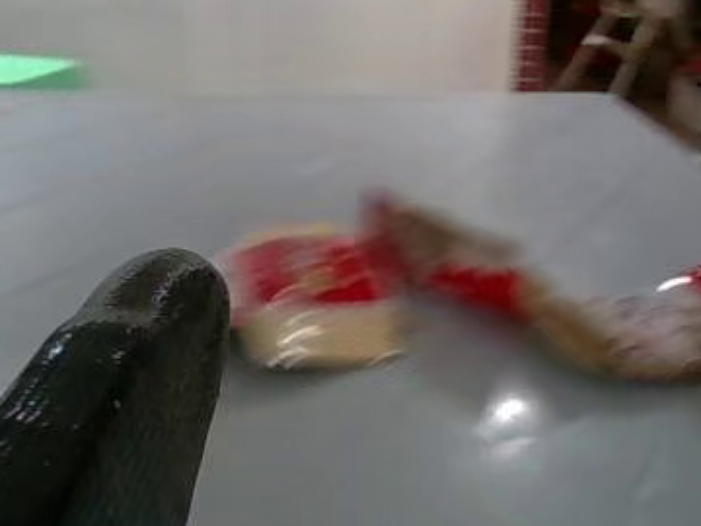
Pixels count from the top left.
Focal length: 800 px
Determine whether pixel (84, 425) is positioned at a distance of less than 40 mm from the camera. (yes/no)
No.

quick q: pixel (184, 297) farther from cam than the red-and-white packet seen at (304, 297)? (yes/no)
No.

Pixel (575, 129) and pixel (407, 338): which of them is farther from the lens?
That would be pixel (575, 129).

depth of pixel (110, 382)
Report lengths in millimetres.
Maybe 70 mm.

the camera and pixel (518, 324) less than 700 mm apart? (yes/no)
Yes.

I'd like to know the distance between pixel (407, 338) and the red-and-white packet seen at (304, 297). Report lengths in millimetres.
My estimate is 55 mm.

